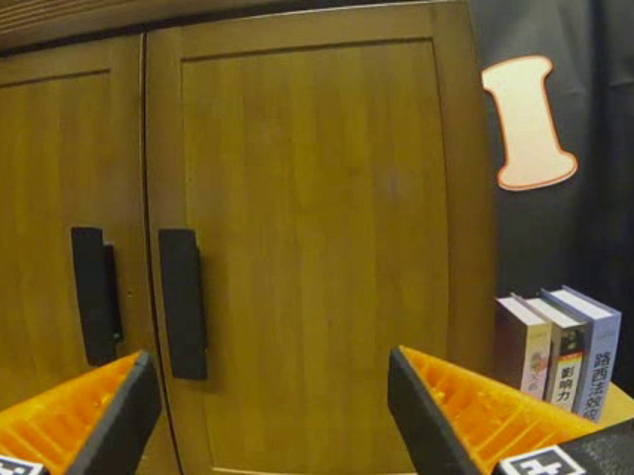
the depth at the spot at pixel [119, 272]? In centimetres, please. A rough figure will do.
40 centimeters
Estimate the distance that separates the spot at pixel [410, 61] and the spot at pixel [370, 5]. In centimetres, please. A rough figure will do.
7 centimeters
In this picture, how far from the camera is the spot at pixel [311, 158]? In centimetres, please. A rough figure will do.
36 centimeters
